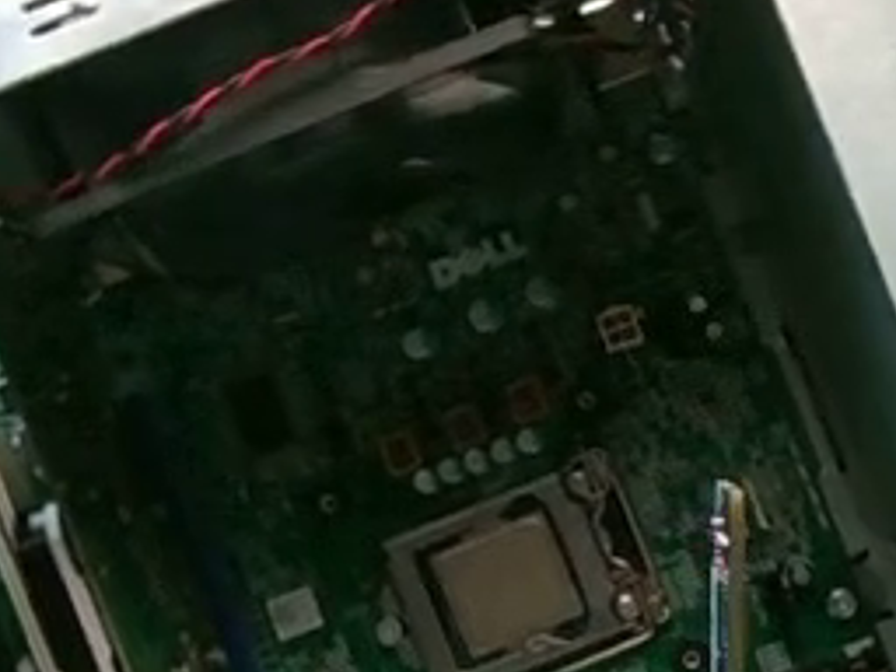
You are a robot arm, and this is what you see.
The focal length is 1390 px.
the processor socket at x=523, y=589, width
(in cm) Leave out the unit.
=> 6.7
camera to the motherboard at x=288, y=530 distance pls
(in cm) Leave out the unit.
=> 37.4
